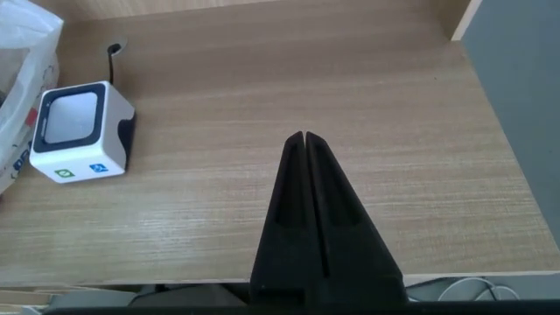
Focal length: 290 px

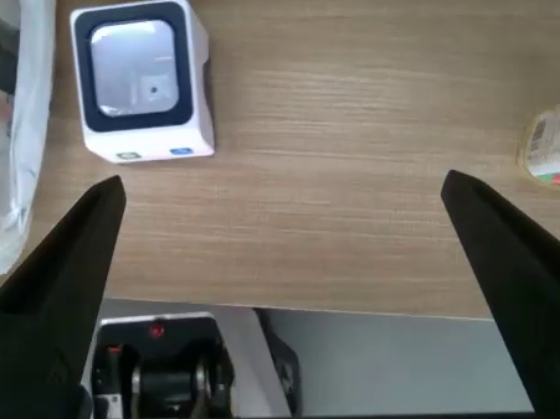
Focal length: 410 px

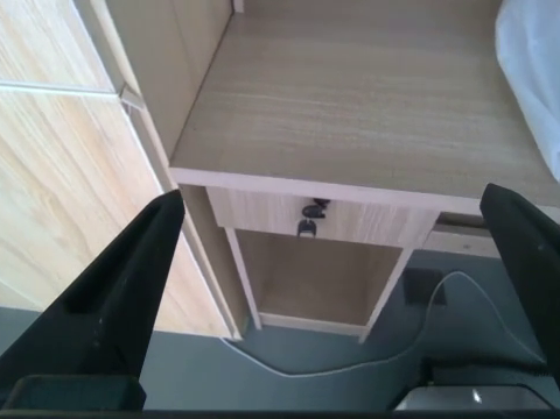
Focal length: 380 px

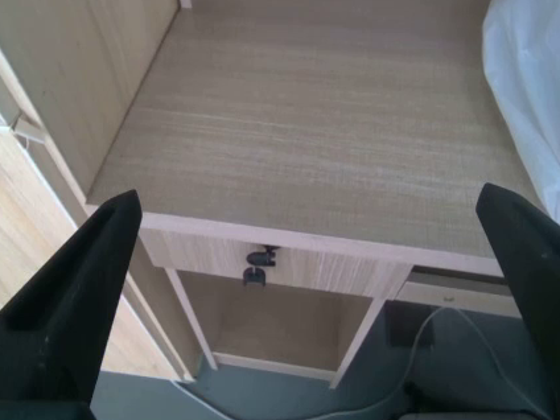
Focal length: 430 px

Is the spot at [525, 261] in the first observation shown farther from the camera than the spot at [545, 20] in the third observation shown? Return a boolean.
false

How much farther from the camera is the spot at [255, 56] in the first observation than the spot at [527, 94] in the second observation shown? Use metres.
0.092 m

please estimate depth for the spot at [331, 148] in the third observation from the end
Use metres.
approx. 0.351 m

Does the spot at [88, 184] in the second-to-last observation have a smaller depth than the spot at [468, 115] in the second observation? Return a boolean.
false

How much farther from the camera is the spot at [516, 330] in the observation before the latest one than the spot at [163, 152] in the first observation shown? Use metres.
0.590 m

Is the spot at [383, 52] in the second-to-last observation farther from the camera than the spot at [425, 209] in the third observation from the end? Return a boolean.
true

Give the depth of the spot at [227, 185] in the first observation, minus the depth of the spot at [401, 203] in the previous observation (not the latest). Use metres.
-0.059 m

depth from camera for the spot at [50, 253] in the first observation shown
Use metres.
approx. 0.321 m

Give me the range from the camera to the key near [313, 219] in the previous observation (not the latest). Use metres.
approx. 0.479 m

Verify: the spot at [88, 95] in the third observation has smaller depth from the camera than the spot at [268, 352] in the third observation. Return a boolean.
true

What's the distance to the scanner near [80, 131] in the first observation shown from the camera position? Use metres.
approx. 0.343 m

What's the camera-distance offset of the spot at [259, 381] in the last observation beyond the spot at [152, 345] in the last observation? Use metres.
approx. 0.260 m

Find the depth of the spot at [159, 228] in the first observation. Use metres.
approx. 0.326 m

